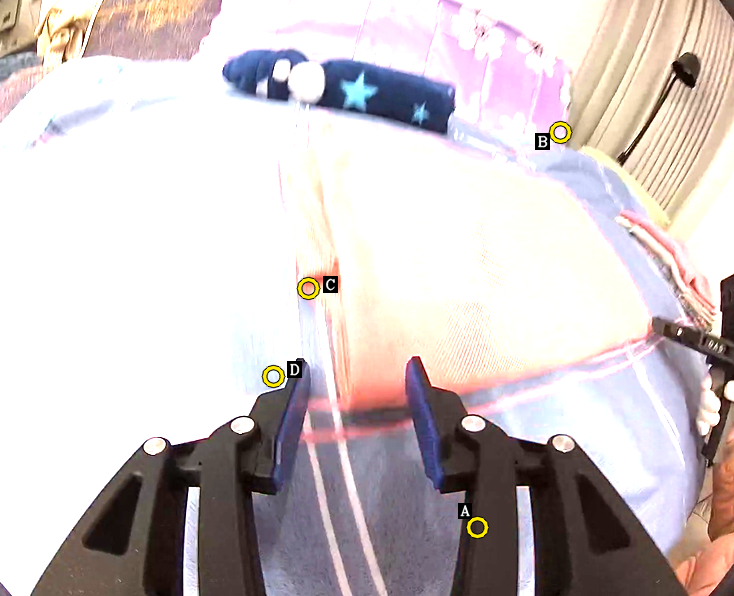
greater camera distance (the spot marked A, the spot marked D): the spot marked D
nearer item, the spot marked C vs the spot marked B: the spot marked C
